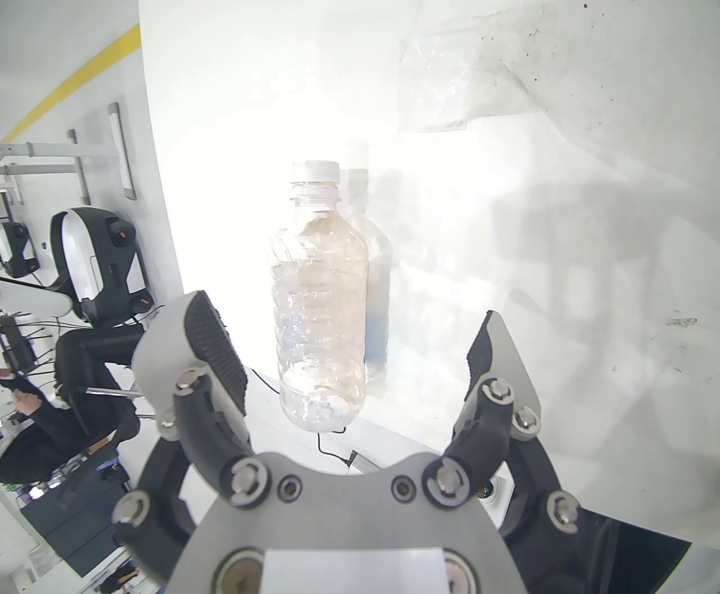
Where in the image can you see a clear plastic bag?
[449, 85]

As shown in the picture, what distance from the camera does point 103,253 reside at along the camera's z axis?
4.472ft

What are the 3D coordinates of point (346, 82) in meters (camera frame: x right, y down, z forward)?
(-0.003, -0.135, 0.162)

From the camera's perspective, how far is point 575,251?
13.3cm

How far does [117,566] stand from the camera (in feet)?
8.912

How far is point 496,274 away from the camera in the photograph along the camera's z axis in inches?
6.13

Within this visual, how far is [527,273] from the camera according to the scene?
147mm

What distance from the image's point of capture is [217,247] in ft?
0.899

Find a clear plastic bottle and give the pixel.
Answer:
(322, 292)

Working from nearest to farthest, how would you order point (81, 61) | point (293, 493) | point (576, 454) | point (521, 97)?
point (293, 493) < point (521, 97) < point (576, 454) < point (81, 61)

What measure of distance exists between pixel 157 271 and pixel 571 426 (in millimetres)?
1866

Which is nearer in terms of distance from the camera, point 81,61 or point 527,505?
point 527,505

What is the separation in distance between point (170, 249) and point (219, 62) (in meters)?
1.455

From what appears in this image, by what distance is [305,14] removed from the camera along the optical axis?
160 mm

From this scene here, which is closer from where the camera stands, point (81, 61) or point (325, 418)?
point (325, 418)

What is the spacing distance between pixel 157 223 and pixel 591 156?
1710 mm

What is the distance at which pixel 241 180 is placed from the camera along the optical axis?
9.05 inches

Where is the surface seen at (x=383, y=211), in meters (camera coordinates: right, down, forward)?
(0.022, -0.057, 0.177)

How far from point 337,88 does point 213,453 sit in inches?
7.91
